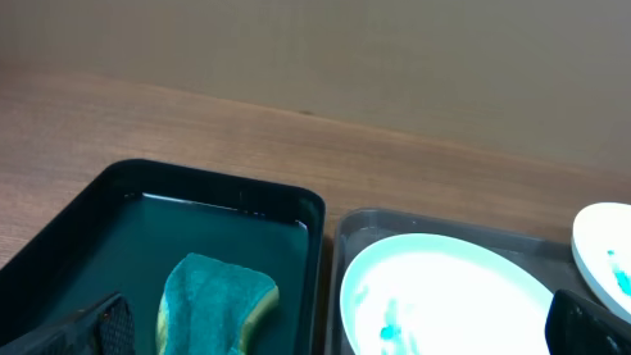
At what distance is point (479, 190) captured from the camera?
51.8 cm

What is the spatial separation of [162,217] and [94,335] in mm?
299

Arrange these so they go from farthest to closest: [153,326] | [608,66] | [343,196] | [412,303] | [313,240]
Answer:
[608,66] > [343,196] > [313,240] > [412,303] > [153,326]

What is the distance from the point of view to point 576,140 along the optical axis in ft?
1.966

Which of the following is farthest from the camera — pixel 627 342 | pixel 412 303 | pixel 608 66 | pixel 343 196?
pixel 608 66

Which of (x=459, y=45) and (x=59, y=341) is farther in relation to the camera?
(x=459, y=45)

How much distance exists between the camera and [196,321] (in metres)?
0.258

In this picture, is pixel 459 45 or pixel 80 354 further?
pixel 459 45

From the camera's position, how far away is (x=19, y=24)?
1.877 feet

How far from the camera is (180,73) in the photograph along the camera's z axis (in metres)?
0.592

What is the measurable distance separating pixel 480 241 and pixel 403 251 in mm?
102

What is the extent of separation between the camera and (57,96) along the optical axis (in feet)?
1.773

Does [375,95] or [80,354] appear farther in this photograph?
[375,95]

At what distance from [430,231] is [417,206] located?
4.8 centimetres

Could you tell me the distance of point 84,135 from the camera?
0.475 m

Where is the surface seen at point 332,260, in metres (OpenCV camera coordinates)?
(0.015, 0.069, 0.349)

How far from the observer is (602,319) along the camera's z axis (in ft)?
0.245

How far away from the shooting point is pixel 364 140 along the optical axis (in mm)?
582

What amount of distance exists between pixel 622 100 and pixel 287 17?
484 millimetres

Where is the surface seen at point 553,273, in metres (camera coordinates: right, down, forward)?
(0.234, 0.095, 0.396)

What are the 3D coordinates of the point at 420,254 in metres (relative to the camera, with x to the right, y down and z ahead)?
(0.095, 0.069, 0.373)

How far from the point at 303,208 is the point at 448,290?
146 millimetres

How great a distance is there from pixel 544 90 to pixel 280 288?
47.1cm
